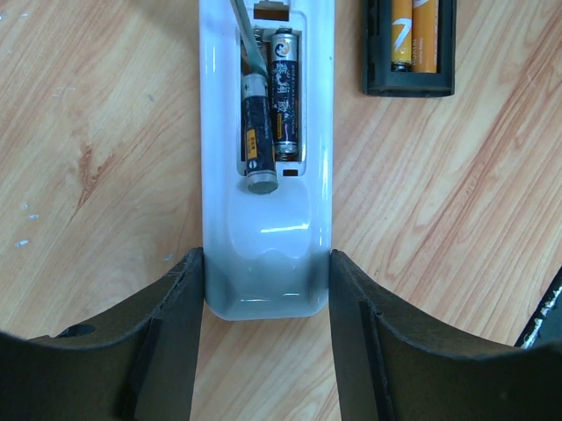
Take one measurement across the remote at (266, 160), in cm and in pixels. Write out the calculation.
Actual size ≈ 4.7 cm
Edge pixels: (201, 160), (332, 160)
Apparent size = 332 − 201 = 131 px
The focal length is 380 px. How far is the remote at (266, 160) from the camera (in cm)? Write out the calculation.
Distance = focal length × actual size ÷ apparent size = 380 × 4.7 ÷ 131 = 13.6 cm
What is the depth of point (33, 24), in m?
0.138
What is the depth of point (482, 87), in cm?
16.7
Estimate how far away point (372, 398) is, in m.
0.084
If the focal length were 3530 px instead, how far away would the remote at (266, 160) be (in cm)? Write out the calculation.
Distance = focal length × actual size ÷ apparent size = 3530 × 4.7 ÷ 131 = 126.6 cm
